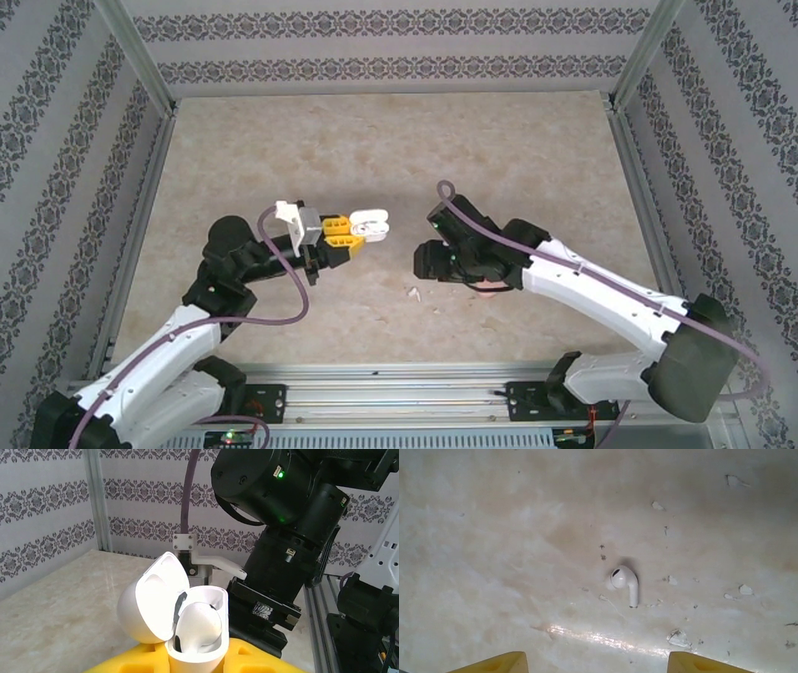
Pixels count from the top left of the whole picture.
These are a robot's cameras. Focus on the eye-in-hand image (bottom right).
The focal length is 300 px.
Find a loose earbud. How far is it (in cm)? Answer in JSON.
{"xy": [625, 582], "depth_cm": 22.3}
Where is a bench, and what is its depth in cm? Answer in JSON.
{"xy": [467, 535], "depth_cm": 27.7}
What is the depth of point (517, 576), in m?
0.26
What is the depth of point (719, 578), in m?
0.20
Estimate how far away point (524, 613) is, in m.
0.26
